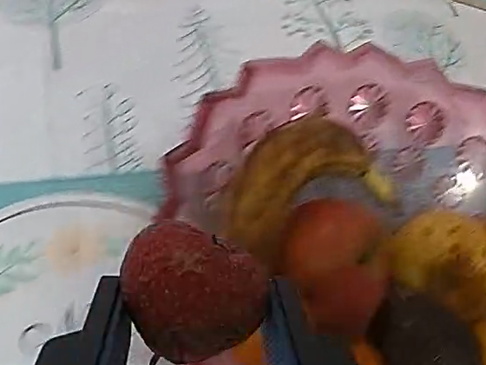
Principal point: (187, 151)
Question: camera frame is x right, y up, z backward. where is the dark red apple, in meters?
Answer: (0.002, -0.027, -0.102)

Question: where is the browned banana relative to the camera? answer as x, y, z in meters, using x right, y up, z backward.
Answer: (0.058, -0.005, -0.271)

